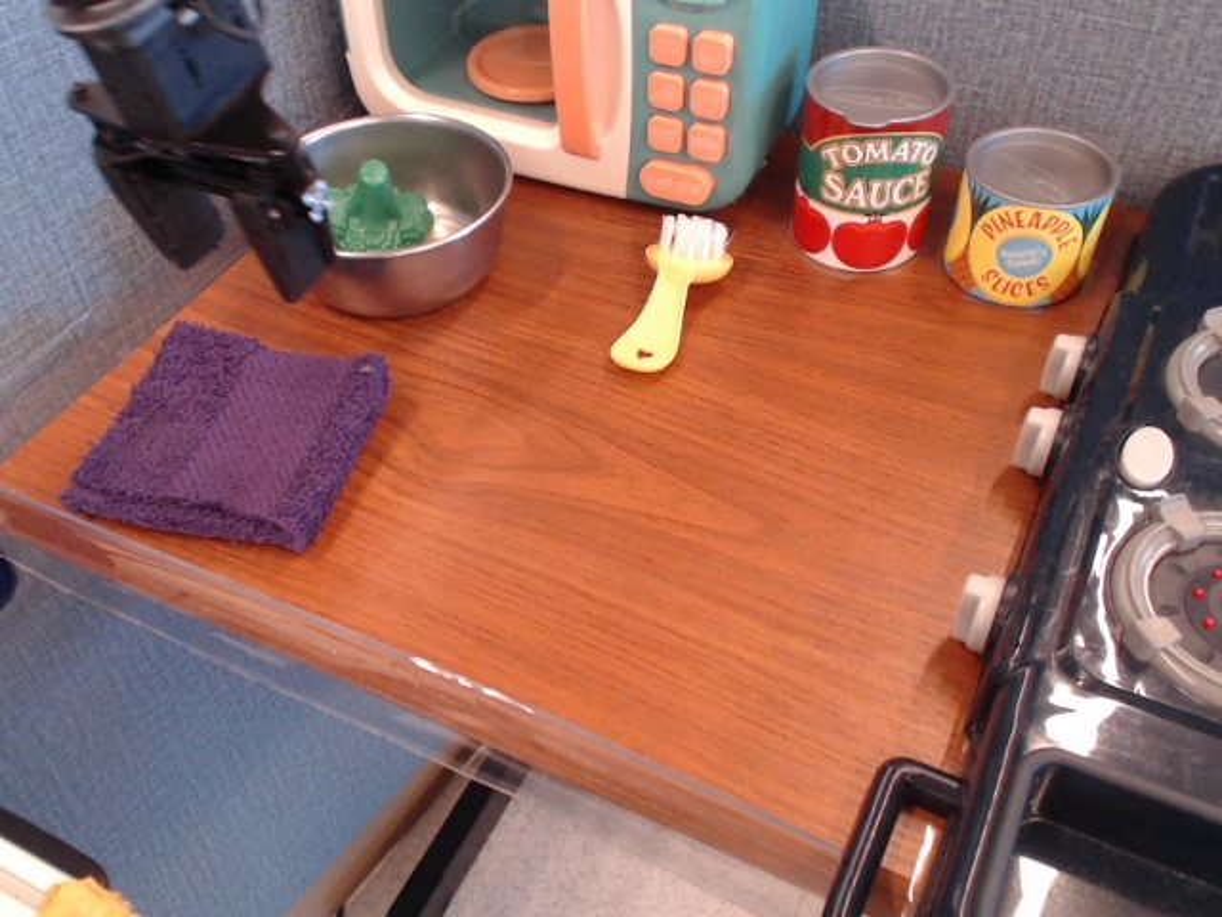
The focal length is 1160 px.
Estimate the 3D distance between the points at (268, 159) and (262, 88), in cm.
4.0
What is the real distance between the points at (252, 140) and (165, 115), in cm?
2.9
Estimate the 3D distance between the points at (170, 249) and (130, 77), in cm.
8.4
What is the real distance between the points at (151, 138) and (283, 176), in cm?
4.7
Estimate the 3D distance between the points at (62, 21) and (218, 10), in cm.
4.8
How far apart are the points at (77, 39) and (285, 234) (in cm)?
8.3
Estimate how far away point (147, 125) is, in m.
0.380
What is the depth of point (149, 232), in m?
0.432
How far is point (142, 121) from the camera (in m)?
0.380
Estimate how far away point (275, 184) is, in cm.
38.0
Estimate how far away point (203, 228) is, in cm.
44.7
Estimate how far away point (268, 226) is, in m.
0.385
